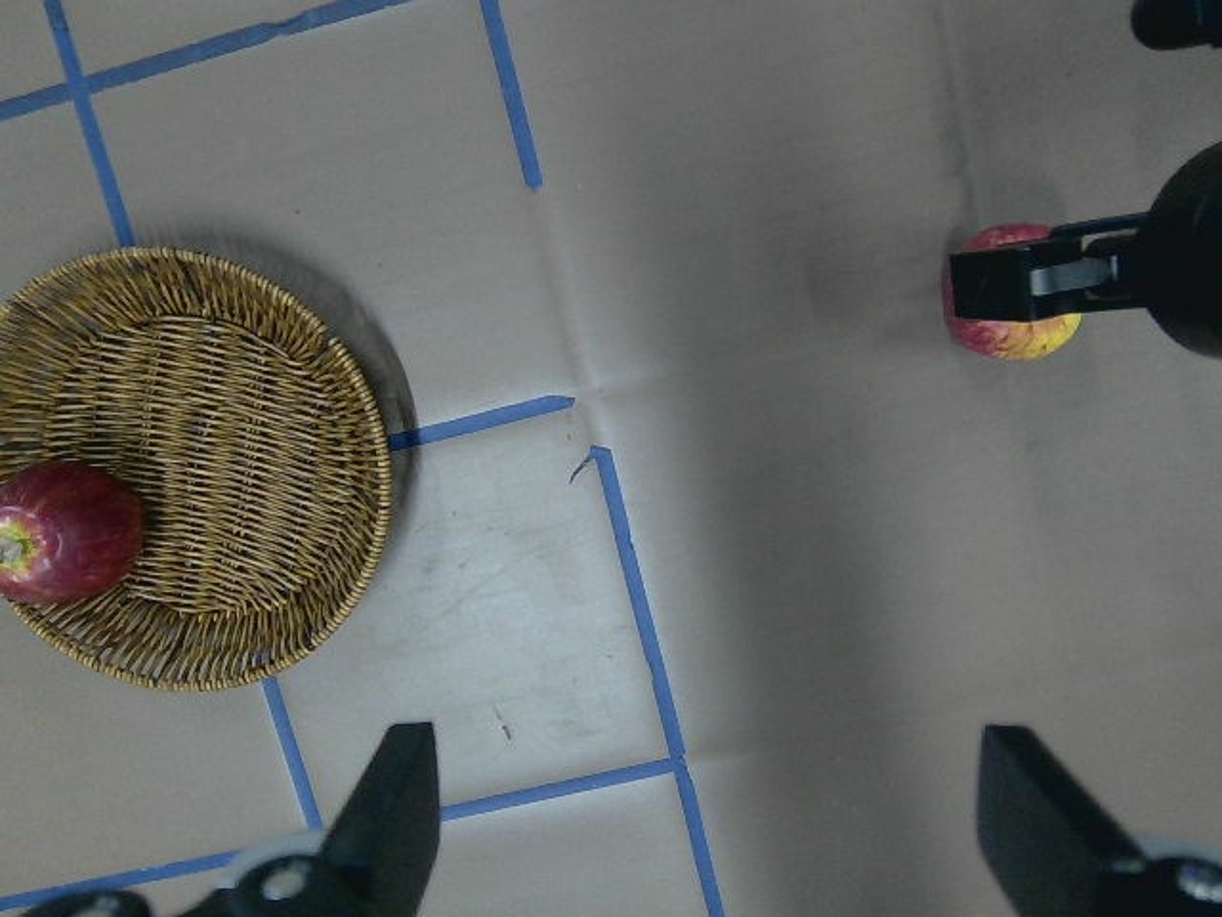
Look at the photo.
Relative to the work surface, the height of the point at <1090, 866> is forty-two centimetres.
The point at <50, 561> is eight centimetres above the work surface.
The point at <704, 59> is zero centimetres above the work surface.
